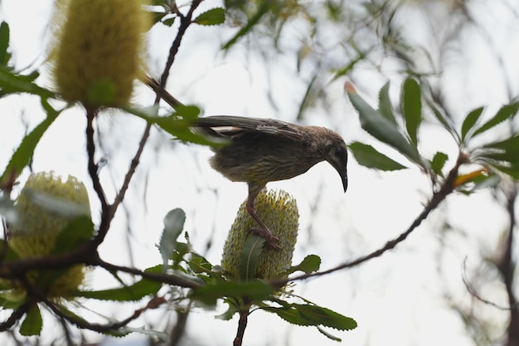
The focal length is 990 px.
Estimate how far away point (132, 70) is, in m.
0.750
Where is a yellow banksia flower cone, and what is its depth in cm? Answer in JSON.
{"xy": [49, 225], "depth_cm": 81.5}
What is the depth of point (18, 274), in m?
0.729
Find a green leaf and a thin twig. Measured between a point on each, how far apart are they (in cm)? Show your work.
Green leaf: pixel (175, 124), depth ≈ 72.9 cm
Thin twig: pixel (400, 237), depth ≈ 86.8 cm
Offset in the image plane ≈ 20.6 cm
Depth offset = 86.8 - 72.9 = 13.9 cm
Straight-line distance = sqrt(offset in the image plane^2 + depth offset^2) = sqrt(20.6^2 + 13.9^2) = 24.9 cm
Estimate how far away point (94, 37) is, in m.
0.735
